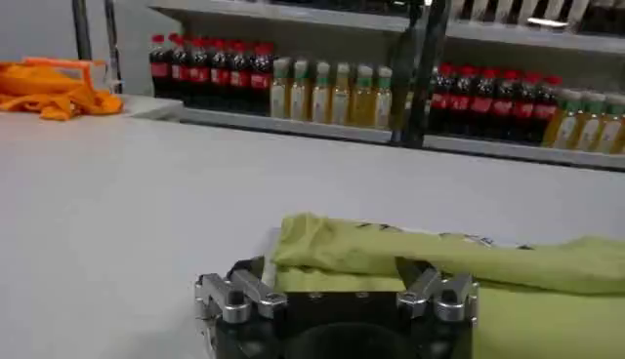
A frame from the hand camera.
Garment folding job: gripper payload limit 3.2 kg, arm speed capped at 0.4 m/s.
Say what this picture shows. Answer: A robot gripper is over a white table beside a lime-green garment, with shelves of bottled drinks behind.
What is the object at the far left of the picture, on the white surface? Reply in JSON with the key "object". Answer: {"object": "crumpled orange cloth"}
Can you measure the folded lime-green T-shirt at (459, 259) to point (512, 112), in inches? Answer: roughly 41.6 in
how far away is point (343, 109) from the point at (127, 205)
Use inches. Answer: Just about 35.6 in.
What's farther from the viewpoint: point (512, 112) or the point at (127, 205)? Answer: I think point (512, 112).
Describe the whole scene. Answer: A white table fills much of the view, with a lime-green garment at the lower right and an orange cloth at the far left. A black and silver gripper reaches in from the bottom edge. Behind the table, shelves hold rows of dark bottles with red caps and yellowish bottles with pale caps.
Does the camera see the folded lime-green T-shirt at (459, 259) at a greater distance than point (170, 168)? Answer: No
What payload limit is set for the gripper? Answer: 3.2 kg
